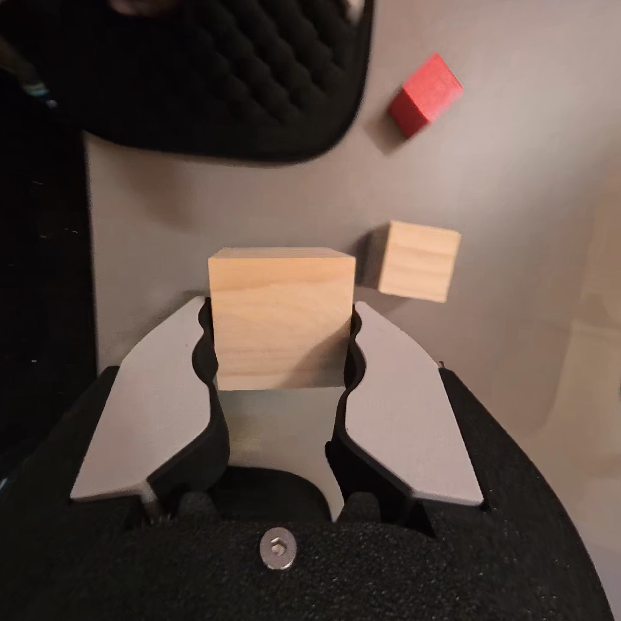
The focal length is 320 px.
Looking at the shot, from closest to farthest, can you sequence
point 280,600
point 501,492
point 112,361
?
1. point 280,600
2. point 501,492
3. point 112,361

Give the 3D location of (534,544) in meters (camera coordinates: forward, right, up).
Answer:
(0.056, 0.037, -0.039)

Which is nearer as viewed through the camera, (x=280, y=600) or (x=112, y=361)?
(x=280, y=600)

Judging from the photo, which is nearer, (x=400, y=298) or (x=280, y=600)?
(x=280, y=600)

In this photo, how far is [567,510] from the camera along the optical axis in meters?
0.268

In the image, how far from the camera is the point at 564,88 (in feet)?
0.729

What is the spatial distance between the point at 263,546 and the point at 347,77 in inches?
8.56

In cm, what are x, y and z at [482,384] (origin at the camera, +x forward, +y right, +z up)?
(24.4, 12.3, -5.5)

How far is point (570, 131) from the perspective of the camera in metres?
0.227

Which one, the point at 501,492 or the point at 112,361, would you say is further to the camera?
the point at 112,361

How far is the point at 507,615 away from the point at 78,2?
275 mm

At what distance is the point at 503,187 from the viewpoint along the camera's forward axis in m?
0.226

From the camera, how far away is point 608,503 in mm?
271

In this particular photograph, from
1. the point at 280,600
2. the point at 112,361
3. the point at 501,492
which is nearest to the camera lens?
the point at 280,600

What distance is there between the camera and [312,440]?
0.233 meters

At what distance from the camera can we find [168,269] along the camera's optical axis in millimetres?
204

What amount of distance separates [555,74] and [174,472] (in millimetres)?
296

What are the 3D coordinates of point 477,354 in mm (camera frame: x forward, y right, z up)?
(240, 117, -32)

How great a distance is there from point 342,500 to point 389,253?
0.620ft

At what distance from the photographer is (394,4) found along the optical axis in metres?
0.202

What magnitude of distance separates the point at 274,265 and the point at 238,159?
12.5 cm

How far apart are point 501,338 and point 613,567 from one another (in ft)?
0.750

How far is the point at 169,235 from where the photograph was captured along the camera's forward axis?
20.2 centimetres
